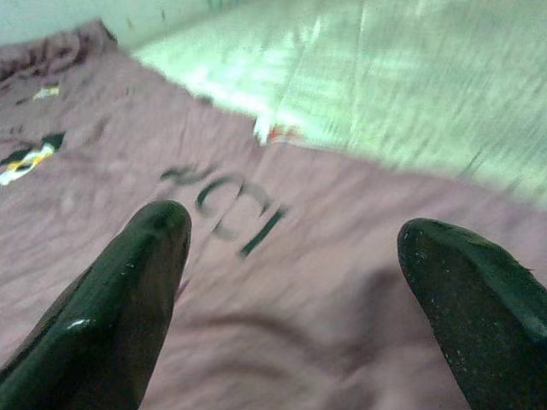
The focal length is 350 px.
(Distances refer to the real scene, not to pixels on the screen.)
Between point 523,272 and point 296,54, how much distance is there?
2.000ft

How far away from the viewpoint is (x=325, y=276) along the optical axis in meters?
0.186

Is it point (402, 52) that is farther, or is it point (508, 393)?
point (402, 52)

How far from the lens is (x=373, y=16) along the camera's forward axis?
64.1 centimetres

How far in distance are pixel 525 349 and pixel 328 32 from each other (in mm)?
691

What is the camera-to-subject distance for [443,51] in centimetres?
43.2

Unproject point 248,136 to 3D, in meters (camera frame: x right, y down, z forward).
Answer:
(-0.027, -0.067, 0.343)

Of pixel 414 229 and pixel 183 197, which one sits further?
pixel 183 197

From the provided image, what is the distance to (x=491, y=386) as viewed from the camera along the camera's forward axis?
67 mm

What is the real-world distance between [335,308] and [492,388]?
102 millimetres

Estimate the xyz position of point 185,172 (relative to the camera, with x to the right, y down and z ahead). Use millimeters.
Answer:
(-89, -32, 342)

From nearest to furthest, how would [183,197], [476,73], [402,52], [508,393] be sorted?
[508,393], [183,197], [476,73], [402,52]

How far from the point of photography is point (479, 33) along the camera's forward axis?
440 mm

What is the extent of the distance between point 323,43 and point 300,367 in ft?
1.917

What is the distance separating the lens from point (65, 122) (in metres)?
0.625

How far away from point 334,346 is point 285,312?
33 millimetres

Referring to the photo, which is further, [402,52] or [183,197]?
[402,52]

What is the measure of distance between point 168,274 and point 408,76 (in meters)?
0.406

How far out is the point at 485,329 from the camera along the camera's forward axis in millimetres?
67

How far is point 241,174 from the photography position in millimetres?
290

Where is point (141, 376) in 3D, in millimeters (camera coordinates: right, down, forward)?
(-28, 35, 72)

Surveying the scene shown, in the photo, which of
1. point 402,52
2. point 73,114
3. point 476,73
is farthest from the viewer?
point 73,114

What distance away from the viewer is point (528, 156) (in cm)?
24.7
